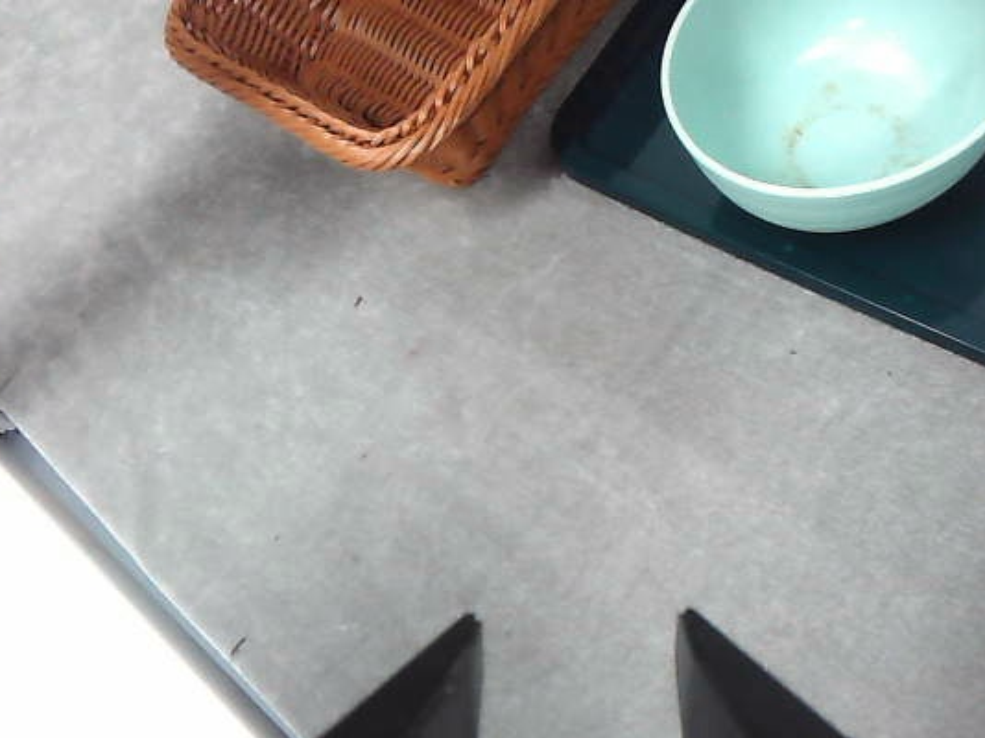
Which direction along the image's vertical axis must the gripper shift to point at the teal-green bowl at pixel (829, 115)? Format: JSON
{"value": "up"}
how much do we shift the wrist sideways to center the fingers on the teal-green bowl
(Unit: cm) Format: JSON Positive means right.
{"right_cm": 9.9}
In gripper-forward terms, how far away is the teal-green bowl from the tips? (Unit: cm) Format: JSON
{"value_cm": 24.7}
